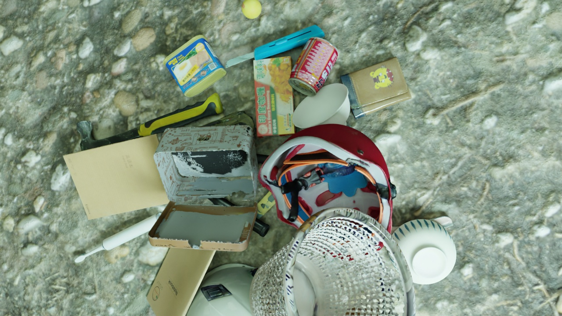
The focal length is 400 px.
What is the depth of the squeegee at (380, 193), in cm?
76.3
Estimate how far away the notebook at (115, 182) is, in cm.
84.0
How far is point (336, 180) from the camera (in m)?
0.623
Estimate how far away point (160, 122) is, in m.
0.833
